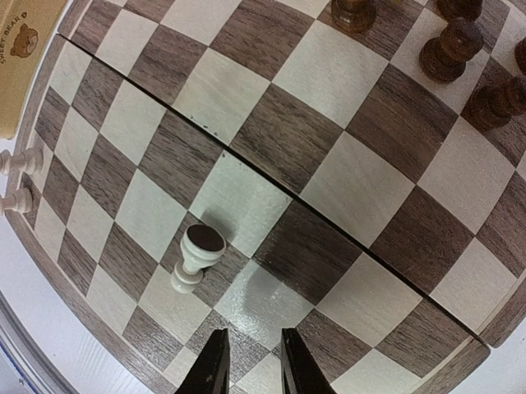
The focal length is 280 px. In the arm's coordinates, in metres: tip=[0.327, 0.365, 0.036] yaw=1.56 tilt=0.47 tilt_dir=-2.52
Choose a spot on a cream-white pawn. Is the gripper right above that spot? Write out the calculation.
Cream-white pawn: pixel (19, 201)
Spot straight below the gripper: (264, 324)
Error right in the picture ≈ -0.158 m
Error up in the picture ≈ 0.047 m
Picture right, in the arm's axes = (cos(yaw), sin(yaw)) = (cos(1.56), sin(1.56)) = (0.011, 1.000)
Picture up, in the arm's axes = (-sin(yaw), cos(yaw)) = (-1.000, 0.011)
Move = error right × picture right + error up × picture up = -0.158 × (0.011, 1.000) + 0.047 × (-1.000, 0.011) = (-0.049, -0.157) m
Target = tip + move = (0.327, 0.365) + (-0.049, -0.157) = (0.278, 0.208) m
Distance to move = √((-0.049)² + (-0.157)²) = 0.164 m
Lined up (within 0.02 m)? 0.164 ≥ 0.02, so no
